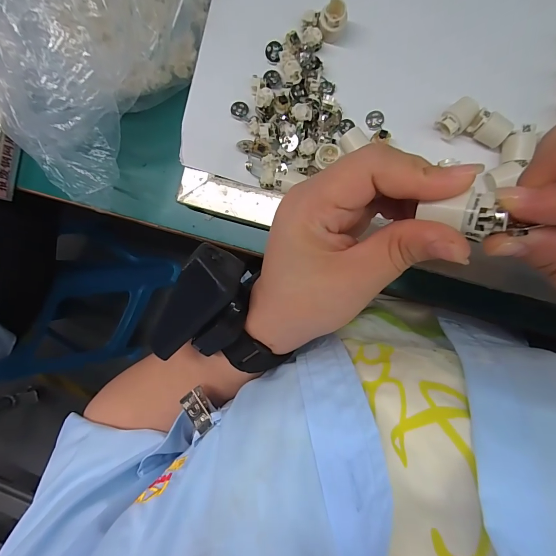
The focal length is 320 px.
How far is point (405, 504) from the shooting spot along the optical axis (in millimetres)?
134

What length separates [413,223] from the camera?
0.133 m

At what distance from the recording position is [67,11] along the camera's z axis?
0.740 ft

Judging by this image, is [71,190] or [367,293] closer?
[367,293]

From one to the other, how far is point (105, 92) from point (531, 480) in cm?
34.1

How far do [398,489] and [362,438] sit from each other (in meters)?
0.025

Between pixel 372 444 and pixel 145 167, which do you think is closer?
pixel 372 444

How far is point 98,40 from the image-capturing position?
0.231m

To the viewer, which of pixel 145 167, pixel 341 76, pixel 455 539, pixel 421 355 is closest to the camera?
pixel 455 539

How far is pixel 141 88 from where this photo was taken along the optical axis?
0.275 m

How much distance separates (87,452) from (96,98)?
25.2 centimetres

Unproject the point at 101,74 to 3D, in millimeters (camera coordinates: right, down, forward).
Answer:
(-130, -150, 238)

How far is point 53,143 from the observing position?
0.902 feet

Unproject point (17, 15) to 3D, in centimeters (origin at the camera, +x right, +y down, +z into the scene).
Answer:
(-17.9, -18.0, 22.1)

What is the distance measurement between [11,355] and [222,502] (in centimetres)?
68.3

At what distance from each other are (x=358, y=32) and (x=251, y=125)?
0.720 feet

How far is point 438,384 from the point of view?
6.43 inches

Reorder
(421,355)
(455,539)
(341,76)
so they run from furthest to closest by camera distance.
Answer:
(341,76) > (421,355) > (455,539)

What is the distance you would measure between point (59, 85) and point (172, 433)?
25.7 centimetres

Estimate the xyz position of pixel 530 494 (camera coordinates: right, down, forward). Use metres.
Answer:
(0.100, 0.086, 0.128)

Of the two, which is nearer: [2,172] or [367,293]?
[367,293]

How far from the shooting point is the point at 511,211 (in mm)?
118

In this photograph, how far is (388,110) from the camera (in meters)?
0.394
